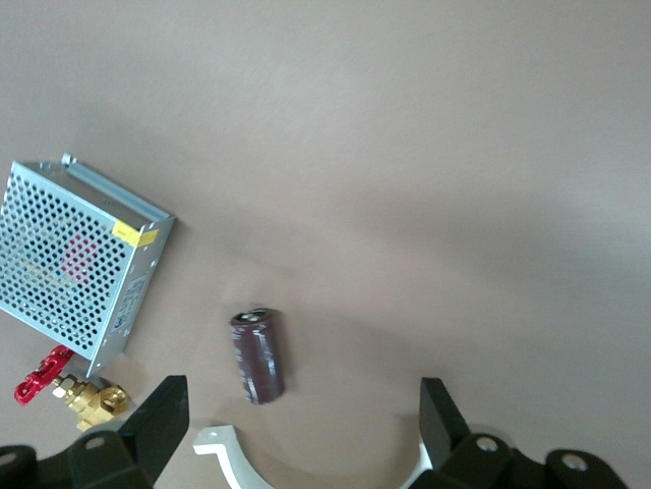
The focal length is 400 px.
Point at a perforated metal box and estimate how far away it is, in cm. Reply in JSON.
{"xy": [82, 260], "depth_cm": 26.4}
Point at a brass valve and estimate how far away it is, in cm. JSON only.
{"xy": [86, 398], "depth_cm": 31.3}
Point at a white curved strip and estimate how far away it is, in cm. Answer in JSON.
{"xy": [235, 452], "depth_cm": 31.2}
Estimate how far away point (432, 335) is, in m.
0.27
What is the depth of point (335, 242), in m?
0.27
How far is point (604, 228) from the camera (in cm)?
23.8
